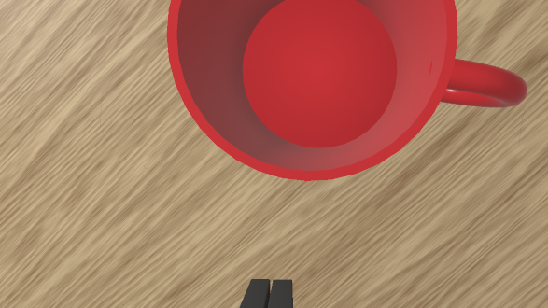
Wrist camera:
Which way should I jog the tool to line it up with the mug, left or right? Right
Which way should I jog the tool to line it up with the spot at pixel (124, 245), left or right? Left
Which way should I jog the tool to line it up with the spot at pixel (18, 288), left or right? Left
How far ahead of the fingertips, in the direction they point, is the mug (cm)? 10.5 cm
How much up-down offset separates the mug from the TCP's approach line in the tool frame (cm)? 7.9 cm up
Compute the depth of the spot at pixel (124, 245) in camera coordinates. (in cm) 23.3 cm
